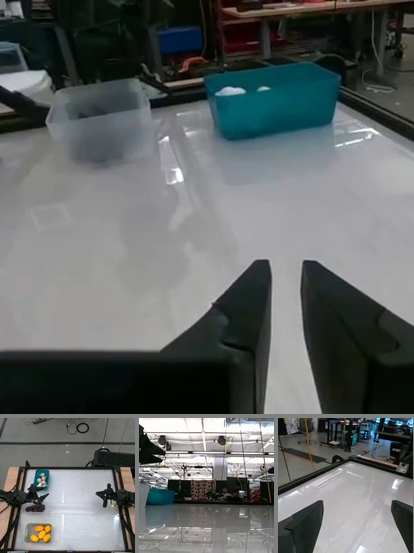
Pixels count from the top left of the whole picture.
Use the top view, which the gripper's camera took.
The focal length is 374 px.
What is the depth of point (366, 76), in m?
3.731
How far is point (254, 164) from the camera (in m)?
0.462
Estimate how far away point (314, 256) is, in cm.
31.1
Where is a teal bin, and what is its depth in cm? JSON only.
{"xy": [269, 109], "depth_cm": 51.1}
